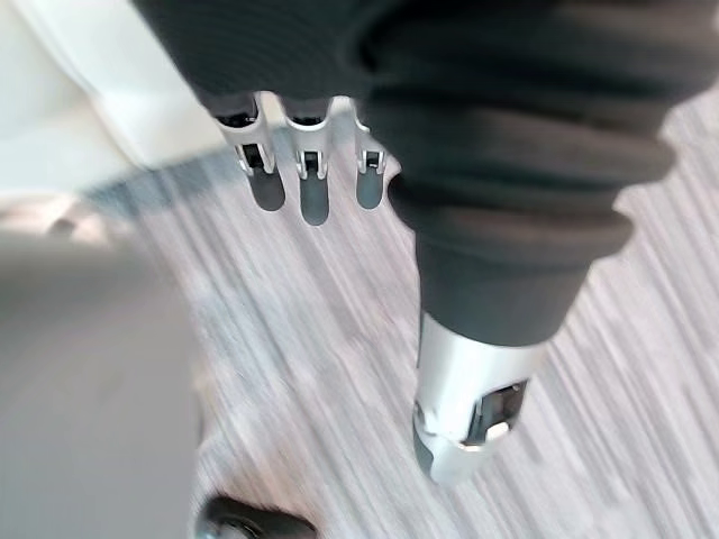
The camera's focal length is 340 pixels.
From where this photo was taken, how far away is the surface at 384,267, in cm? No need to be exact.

The surface at 384,267 sits about 59 centimetres away.

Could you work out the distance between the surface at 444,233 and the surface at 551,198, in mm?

roughly 32 millimetres

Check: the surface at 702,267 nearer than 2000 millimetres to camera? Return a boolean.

true

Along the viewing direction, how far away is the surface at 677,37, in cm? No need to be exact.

That's 6 centimetres.

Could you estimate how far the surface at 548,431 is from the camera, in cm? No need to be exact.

The surface at 548,431 sits about 63 centimetres away.

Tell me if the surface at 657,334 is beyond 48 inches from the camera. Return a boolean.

false

